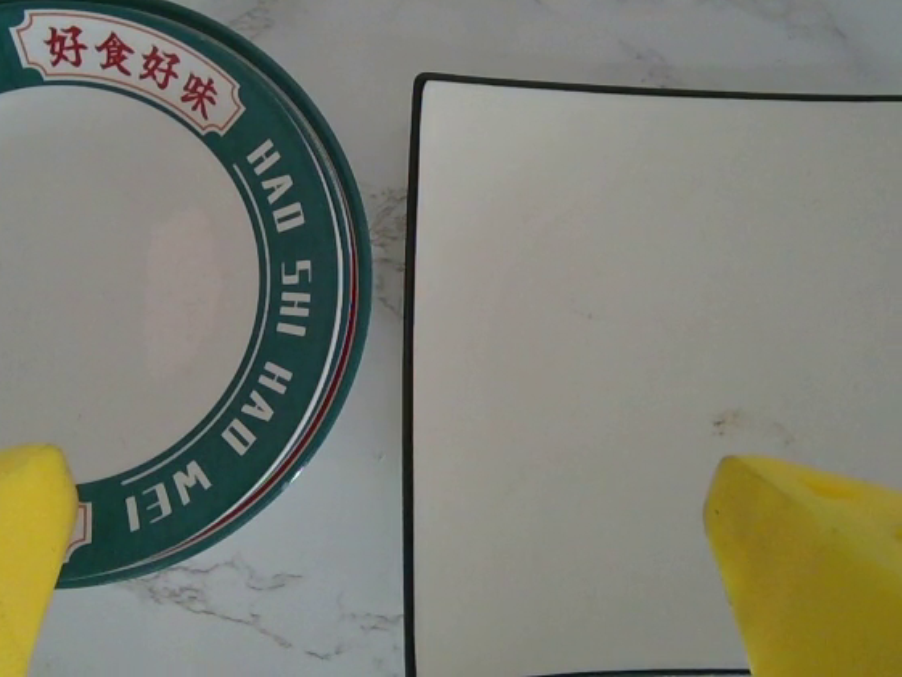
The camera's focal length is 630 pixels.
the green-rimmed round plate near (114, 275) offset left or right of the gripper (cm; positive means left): 9.4
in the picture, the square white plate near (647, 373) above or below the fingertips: above
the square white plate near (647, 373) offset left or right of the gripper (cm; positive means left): -9.8
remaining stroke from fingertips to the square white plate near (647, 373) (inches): 5.1
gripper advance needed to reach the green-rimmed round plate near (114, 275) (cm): 11.5
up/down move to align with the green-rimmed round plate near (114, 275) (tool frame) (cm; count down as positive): 2.7
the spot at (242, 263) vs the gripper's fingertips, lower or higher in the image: higher
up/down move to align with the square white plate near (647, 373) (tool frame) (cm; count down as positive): 7.6
